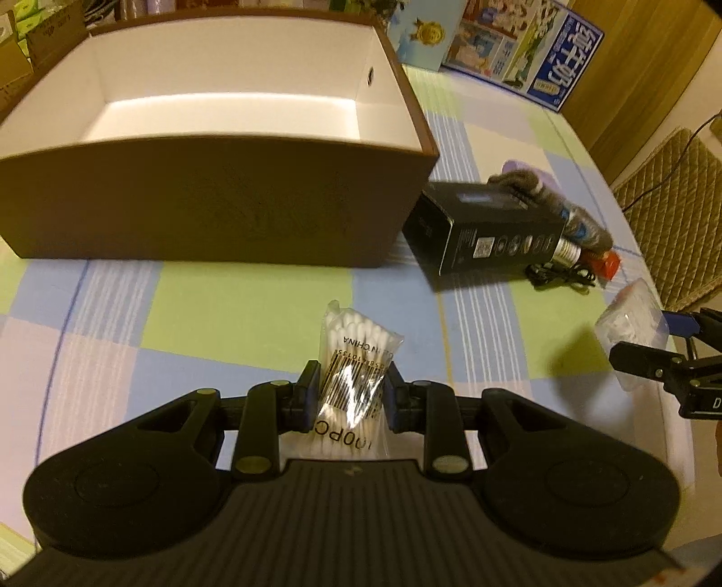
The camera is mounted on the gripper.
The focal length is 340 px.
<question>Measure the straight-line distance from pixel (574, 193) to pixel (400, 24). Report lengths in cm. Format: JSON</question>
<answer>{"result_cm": 36.8}</answer>
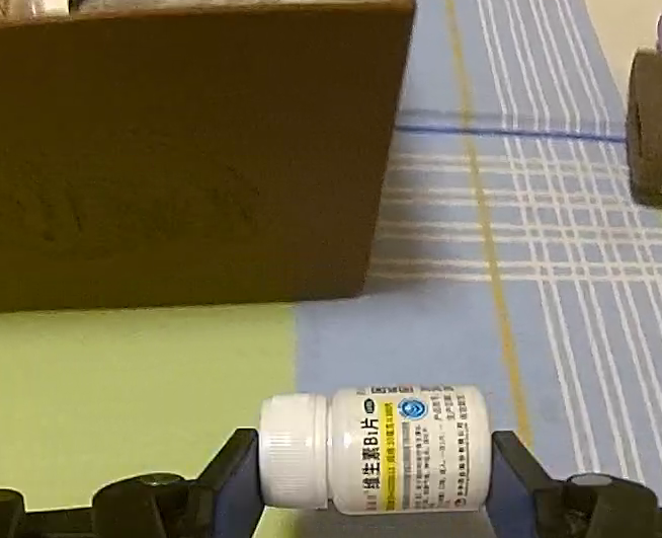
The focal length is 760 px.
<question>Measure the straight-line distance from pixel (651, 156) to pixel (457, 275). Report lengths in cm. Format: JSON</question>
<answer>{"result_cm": 9.4}</answer>
